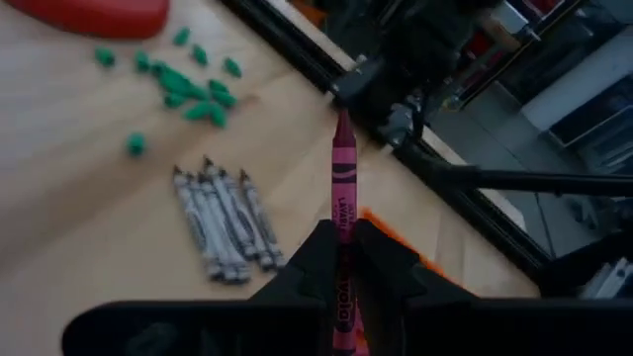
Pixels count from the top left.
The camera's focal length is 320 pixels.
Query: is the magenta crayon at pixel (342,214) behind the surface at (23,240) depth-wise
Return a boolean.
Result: false
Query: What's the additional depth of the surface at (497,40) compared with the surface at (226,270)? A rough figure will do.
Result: 1.96 metres
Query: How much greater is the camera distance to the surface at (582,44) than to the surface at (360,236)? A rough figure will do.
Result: 4.05 metres
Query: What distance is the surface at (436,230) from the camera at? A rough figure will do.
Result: 0.41 metres
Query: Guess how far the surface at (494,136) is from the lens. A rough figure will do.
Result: 3.73 metres
